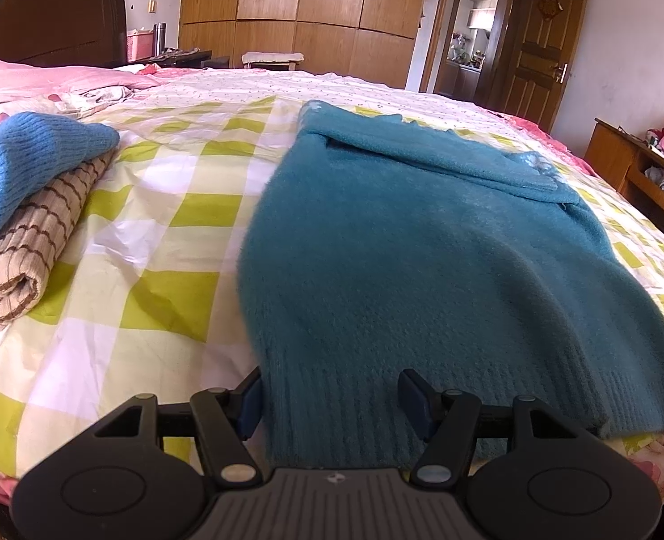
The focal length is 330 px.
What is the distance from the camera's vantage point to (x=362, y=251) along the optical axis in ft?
0.72

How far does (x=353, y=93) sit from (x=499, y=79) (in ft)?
9.28

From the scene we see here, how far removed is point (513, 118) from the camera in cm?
126.1

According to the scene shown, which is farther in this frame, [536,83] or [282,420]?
[536,83]

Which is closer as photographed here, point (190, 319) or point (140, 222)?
point (190, 319)

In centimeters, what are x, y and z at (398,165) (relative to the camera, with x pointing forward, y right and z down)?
(35.4, 7.4, -11.7)

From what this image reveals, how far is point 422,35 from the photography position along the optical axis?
2202mm

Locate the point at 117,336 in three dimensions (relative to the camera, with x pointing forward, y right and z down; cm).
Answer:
(15.7, -12.1, 3.5)

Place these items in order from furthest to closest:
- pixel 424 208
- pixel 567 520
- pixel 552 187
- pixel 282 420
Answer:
pixel 552 187 > pixel 424 208 > pixel 282 420 > pixel 567 520

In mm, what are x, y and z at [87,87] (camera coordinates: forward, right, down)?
(581, -618, -483)

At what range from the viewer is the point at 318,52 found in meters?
1.96

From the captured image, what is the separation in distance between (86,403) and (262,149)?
317 mm

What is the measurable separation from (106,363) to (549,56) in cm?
311.3

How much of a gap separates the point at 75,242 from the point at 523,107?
3.15 m

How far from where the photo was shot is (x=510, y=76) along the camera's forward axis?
95.73 inches

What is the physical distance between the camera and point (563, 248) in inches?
11.47

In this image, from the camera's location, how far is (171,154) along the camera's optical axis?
0.32 meters

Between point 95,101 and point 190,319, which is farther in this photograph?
point 95,101

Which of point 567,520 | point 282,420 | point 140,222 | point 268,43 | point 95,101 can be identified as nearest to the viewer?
point 567,520

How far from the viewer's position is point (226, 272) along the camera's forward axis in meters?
0.21

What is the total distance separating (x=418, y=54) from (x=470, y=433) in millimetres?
2930

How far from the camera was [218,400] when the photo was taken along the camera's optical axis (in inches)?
3.67

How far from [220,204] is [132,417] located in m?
0.23
